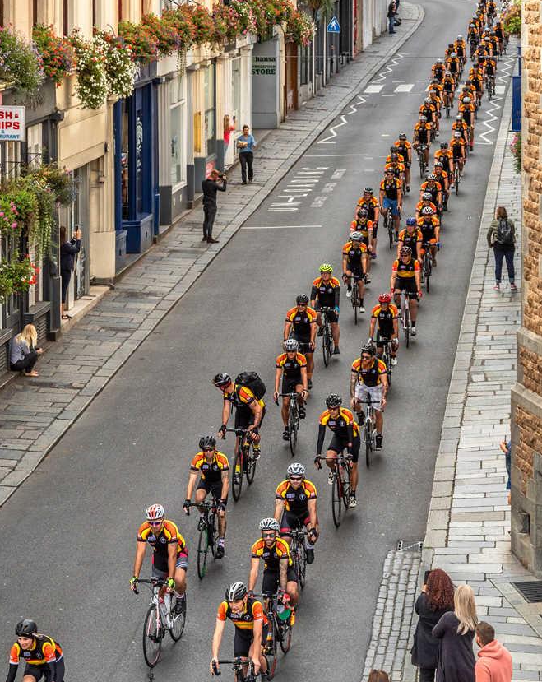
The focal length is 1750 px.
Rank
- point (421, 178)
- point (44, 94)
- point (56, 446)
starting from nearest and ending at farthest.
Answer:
point (56, 446) → point (44, 94) → point (421, 178)

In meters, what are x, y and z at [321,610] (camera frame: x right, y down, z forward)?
(0.56, 2.98, 19.31)

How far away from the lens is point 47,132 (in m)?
31.3

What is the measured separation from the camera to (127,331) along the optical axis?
32.9 metres

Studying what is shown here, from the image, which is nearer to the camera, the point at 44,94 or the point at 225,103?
the point at 44,94

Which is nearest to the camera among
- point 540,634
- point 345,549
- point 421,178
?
point 540,634

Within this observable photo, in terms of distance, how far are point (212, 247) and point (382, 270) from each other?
15.2ft

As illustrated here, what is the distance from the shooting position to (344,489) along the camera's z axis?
22400 mm

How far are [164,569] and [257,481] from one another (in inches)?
263

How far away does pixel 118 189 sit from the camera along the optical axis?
3797cm

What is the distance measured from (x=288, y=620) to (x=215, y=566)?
2.96 meters

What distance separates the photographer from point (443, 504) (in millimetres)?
22593

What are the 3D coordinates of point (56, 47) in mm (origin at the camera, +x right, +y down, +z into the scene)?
(-3754, -5134, 30545)

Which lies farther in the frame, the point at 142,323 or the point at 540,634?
the point at 142,323

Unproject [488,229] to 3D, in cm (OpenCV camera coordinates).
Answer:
(486, -249, 3895)

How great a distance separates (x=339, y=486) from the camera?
22306mm

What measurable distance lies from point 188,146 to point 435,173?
292 inches

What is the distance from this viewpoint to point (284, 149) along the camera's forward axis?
55.6 metres

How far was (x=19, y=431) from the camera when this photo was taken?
26438mm

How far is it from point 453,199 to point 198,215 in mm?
6991

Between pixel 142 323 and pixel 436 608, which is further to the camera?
pixel 142 323

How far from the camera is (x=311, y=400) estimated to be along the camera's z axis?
28.0 metres

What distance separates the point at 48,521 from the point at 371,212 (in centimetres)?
1612
